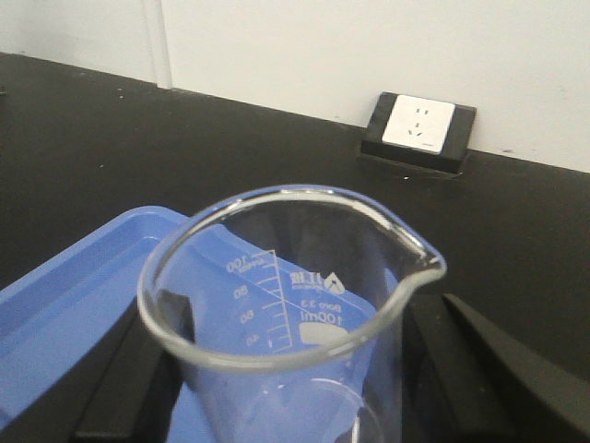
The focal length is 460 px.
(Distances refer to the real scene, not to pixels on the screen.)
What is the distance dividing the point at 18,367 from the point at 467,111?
25.03 inches

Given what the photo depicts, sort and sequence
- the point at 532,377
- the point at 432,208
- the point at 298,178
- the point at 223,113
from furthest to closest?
the point at 223,113 → the point at 298,178 → the point at 432,208 → the point at 532,377

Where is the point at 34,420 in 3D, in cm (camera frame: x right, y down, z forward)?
(-3.9, 3.2, 6.8)

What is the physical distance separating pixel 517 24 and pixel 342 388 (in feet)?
2.126

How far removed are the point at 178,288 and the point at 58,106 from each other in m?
0.842

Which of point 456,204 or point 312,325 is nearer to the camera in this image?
point 312,325

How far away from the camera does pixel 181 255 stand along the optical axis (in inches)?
4.55

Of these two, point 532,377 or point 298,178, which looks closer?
point 532,377

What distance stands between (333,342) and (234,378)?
2.0 centimetres

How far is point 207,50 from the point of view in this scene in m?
0.832

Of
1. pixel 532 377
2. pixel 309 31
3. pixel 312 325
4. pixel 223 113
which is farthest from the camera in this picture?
pixel 223 113

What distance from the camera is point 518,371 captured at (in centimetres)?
7.6

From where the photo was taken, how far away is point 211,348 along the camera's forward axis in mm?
116

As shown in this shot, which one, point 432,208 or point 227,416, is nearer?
point 227,416

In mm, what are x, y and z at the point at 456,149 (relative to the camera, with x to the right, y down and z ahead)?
(231, -84, 656)

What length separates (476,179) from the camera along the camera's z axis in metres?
0.649

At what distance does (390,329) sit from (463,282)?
1.377 feet

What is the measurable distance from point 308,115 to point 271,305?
2.292ft

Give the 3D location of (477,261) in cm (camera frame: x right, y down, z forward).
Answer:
(20.3, 6.1, 51.1)

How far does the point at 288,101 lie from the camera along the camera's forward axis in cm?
81.6

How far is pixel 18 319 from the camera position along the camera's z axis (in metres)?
0.419

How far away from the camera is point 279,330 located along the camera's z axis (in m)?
0.140

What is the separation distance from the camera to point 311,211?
135 mm
